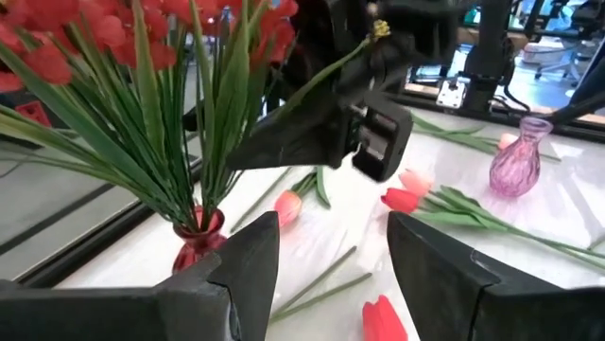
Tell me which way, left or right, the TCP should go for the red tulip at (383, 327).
Right
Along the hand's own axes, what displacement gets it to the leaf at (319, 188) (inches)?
Right: 0.4 inches, down: 4.5 inches and forward: 12.1 inches
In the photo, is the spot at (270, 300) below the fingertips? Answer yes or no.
Yes
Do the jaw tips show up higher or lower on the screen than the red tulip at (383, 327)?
Higher
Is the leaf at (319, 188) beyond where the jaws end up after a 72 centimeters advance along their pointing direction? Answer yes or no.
No
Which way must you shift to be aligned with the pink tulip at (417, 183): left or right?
Right
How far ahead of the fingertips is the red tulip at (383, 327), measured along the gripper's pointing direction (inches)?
3.7 inches
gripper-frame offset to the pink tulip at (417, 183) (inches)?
Right: 5.7 inches, down: 4.0 inches and forward: 11.8 inches
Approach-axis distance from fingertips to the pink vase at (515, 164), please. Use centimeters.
30.4 centimeters
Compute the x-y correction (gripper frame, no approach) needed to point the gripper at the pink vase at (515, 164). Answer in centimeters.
Right: 28.0 centimeters and down: 7.6 centimeters
